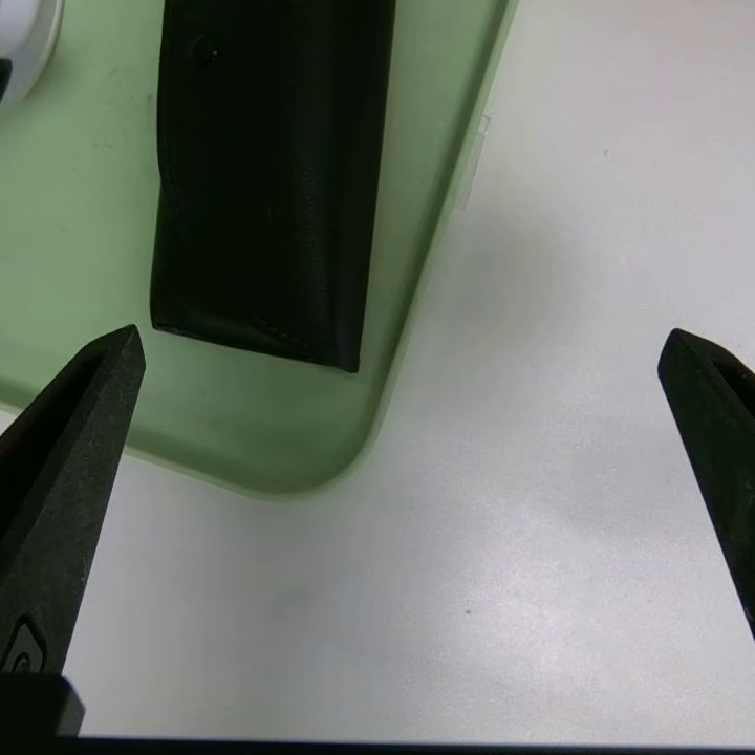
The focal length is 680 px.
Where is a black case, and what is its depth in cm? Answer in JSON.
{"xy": [276, 64], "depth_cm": 18.6}
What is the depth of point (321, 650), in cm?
23.7
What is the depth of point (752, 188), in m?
0.212
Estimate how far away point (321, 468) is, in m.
0.233
